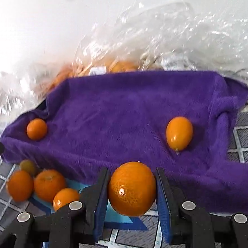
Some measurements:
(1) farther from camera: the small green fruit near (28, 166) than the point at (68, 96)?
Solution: Nope
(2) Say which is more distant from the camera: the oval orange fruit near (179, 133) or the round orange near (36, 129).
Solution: It's the round orange.
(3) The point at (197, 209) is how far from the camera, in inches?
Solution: I'd estimate 2.8 inches.
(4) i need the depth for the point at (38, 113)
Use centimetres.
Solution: Estimated at 30.8 centimetres.
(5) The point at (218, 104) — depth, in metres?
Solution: That's 0.178 metres.
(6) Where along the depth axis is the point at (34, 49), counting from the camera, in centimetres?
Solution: Maybe 51.9 centimetres.
